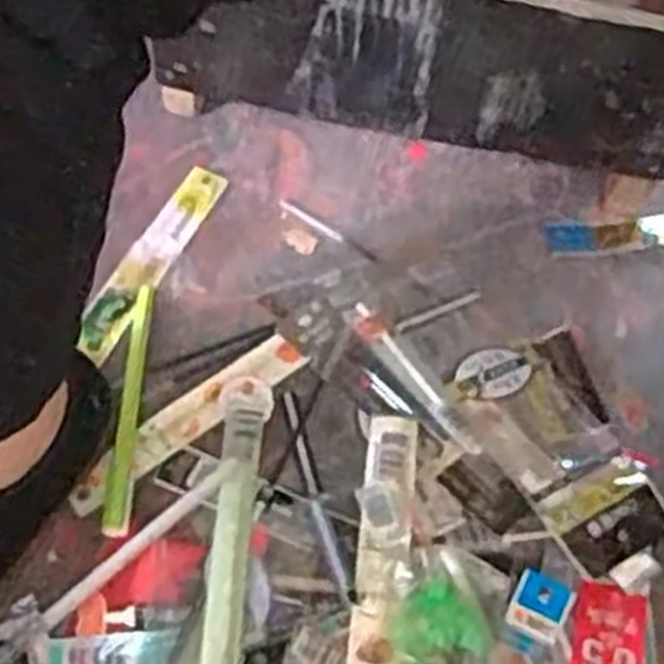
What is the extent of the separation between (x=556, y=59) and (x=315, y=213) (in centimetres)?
17.5

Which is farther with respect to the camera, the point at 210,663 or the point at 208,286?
the point at 208,286

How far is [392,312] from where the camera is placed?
0.623 m

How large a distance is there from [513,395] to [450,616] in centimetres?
14.1

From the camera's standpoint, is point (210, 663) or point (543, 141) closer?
point (210, 663)

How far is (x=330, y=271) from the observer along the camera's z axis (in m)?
0.642

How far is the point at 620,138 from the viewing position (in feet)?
2.012

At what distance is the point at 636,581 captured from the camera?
0.545 meters

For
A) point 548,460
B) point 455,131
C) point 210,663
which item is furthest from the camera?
point 455,131

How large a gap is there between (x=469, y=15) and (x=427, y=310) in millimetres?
166

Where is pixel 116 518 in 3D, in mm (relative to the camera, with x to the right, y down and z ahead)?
(-109, 95, 542)

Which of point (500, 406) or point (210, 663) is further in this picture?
point (500, 406)

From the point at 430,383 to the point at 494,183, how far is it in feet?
0.519

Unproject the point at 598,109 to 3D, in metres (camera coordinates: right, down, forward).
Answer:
(0.148, -0.123, 0.599)

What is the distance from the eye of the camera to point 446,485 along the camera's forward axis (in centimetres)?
57.4

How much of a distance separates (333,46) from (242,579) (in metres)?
0.294

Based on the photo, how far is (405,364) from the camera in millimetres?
604

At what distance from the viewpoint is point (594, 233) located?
672mm

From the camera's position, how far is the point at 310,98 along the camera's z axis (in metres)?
0.637

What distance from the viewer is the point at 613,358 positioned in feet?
2.045

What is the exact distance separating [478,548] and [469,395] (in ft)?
0.273

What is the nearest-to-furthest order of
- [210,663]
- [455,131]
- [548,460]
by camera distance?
[210,663], [548,460], [455,131]

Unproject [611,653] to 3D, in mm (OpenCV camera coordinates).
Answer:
(137, 157, 530)
